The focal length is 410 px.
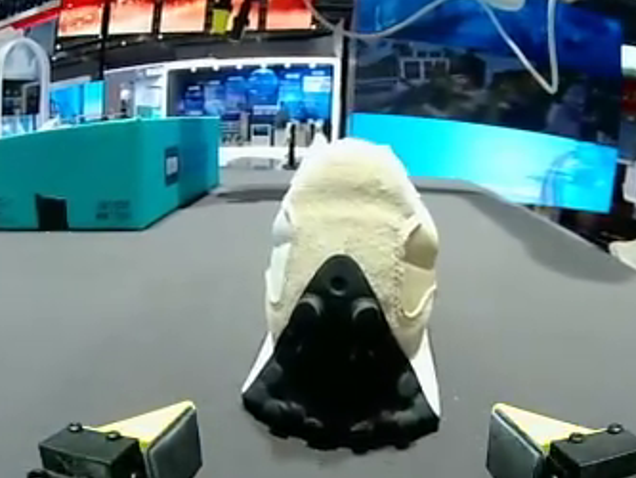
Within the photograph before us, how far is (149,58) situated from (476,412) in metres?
6.03

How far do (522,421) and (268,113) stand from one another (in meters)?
5.76

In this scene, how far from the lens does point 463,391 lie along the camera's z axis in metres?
0.19

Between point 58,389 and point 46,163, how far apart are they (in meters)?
0.40

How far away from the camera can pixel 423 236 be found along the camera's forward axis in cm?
15.2

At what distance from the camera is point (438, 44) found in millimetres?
2257

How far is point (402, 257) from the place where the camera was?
5.54 inches

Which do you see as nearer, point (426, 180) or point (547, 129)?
point (426, 180)

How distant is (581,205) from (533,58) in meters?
1.16

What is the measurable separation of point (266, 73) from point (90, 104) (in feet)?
8.68

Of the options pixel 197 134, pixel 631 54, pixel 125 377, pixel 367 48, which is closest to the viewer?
pixel 125 377

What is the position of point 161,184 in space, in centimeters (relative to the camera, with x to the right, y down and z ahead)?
(-21.8, -7.7, 53.1)

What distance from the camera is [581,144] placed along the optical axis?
2.42 meters

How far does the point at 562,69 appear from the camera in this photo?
227.5 cm

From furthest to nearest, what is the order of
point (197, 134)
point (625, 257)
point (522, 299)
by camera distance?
point (625, 257) → point (197, 134) → point (522, 299)

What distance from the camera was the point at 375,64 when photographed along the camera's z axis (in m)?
2.31

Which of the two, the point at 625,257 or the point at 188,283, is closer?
the point at 188,283

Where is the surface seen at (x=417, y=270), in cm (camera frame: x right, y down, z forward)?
(3.8, 1.2, 15.1)

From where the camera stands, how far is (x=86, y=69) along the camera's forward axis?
16.054 feet

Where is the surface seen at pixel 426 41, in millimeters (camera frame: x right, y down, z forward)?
(644, -1249, 2252)

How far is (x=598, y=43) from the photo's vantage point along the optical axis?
7.236 ft

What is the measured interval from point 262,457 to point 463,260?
0.31m

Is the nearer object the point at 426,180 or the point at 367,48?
the point at 426,180
